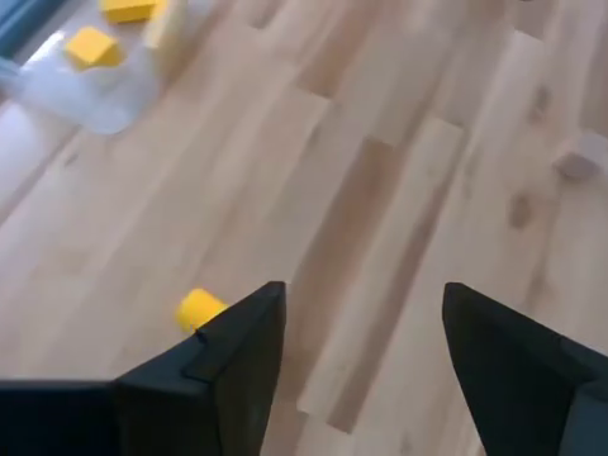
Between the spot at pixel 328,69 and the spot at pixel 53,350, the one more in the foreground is the spot at pixel 53,350.
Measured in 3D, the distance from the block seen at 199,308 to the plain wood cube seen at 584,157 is 333 mm.
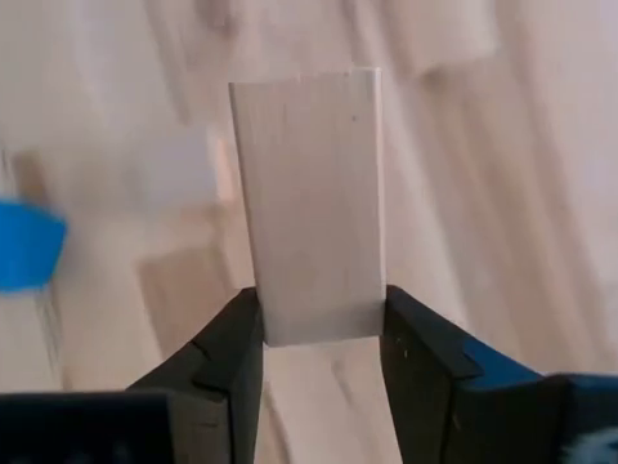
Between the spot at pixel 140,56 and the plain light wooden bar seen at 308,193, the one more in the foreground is the plain light wooden bar seen at 308,193.
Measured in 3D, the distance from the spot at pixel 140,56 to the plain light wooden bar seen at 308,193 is 141 mm.
